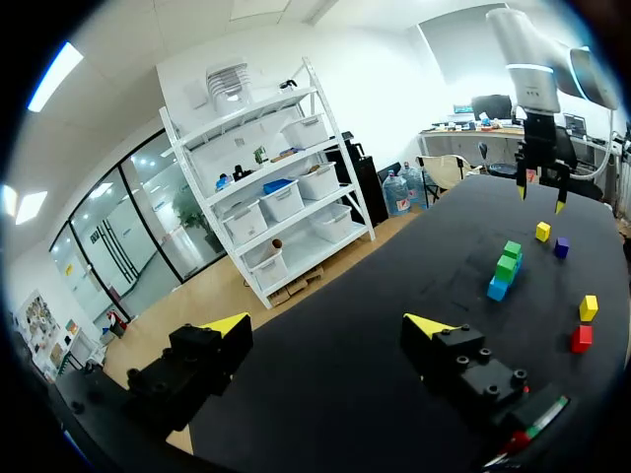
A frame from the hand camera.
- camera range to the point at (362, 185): 185.4 cm
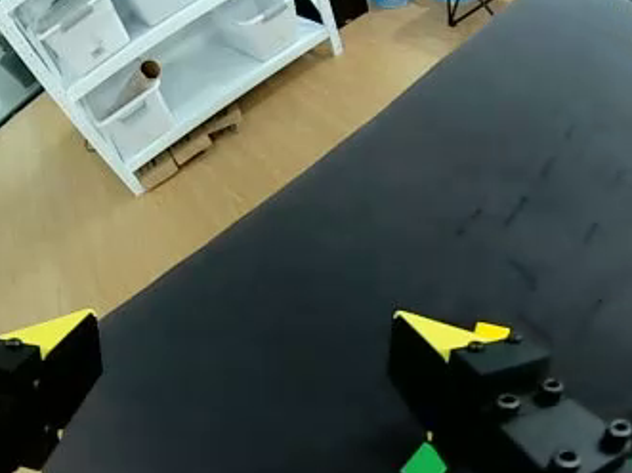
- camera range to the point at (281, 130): 154.6 cm
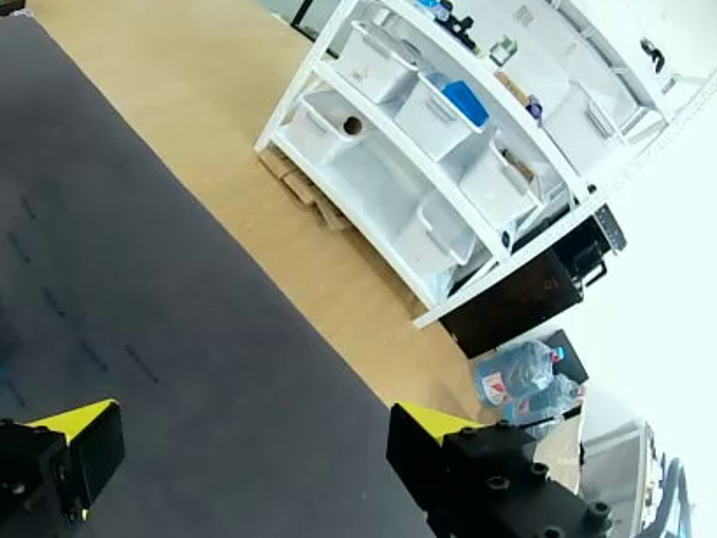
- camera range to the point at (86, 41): 138.6 cm
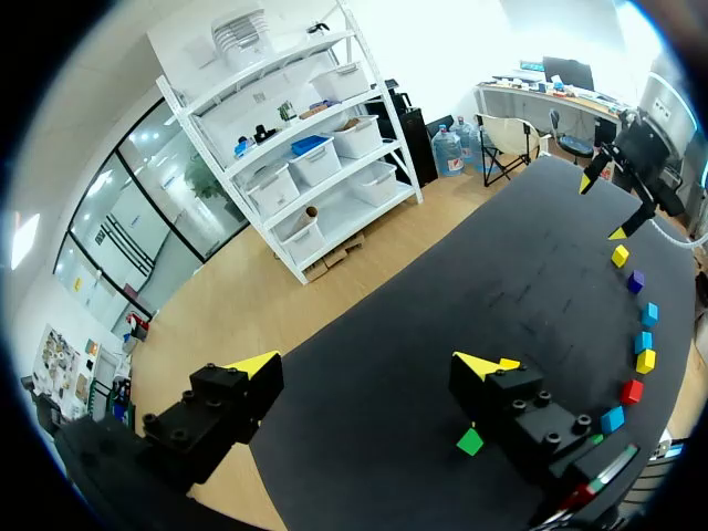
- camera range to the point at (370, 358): 37.5 cm
